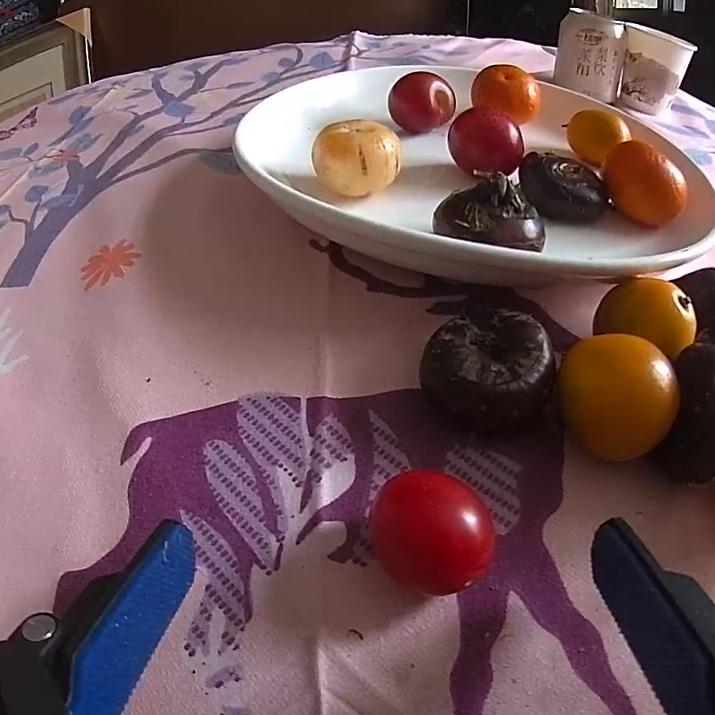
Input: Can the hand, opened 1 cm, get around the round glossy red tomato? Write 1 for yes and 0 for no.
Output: 0
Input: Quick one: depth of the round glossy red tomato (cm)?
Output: 10.5
